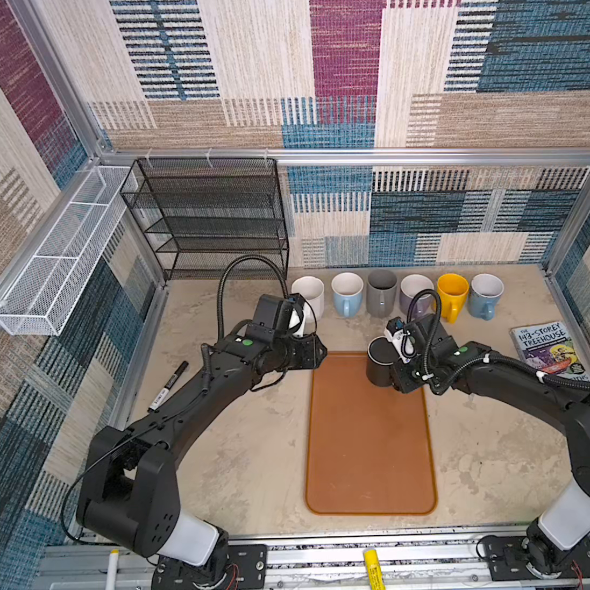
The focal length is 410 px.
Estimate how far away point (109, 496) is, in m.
0.45
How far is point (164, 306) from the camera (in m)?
1.17
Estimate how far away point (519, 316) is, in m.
1.12
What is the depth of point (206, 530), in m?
0.62
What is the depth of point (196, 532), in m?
0.60
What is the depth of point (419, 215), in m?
1.14
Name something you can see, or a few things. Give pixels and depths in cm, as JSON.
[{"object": "blue speckled mug", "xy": [486, 291], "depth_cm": 105.3}, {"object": "grey mug", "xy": [382, 283], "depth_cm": 105.5}, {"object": "brown plastic tray", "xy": [359, 464], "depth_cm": 86.8}, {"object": "black wire shelf rack", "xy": [185, 200], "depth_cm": 106.8}]
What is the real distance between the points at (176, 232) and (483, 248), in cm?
89.9
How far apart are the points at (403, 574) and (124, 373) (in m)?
0.82
